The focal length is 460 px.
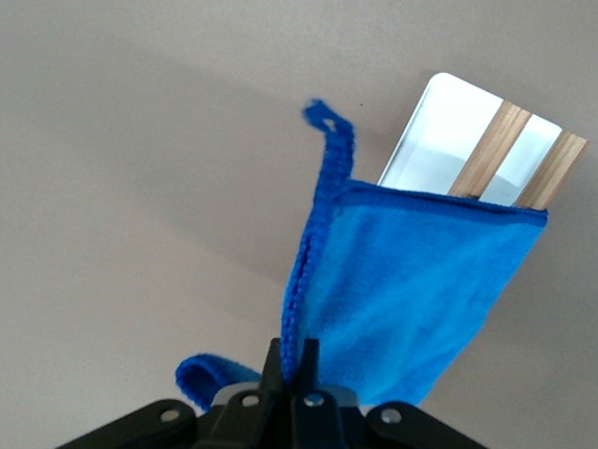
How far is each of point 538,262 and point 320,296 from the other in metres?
0.288

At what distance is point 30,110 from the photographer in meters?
0.417

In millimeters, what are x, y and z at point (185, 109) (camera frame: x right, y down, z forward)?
(-94, -96, 386)

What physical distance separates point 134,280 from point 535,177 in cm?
35.9

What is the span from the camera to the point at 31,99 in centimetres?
41.3

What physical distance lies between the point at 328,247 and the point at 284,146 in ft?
0.829

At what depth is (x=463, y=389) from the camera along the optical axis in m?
0.410

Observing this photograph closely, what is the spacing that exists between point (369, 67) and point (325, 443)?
0.992 ft

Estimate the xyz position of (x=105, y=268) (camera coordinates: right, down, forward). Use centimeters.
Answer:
(-18.4, 4.1, 45.1)

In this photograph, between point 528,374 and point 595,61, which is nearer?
point 595,61

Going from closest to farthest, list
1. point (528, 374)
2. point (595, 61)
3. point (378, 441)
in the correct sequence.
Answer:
point (378, 441), point (595, 61), point (528, 374)

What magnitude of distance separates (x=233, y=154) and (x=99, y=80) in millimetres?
130

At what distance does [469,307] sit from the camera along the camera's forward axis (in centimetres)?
20.0

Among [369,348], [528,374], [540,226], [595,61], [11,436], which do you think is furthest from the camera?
[11,436]

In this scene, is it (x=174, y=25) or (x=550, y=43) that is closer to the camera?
(x=550, y=43)

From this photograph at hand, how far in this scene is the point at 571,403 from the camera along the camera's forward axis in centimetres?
39.3

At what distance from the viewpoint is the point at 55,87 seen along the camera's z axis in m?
0.405

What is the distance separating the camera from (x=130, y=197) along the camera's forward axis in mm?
422

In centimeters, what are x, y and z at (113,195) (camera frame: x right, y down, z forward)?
(-16.7, -2.7, 42.5)

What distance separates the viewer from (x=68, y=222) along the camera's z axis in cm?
44.4

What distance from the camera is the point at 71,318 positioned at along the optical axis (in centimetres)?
47.9

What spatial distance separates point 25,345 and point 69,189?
190 mm

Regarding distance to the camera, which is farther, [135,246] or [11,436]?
[11,436]
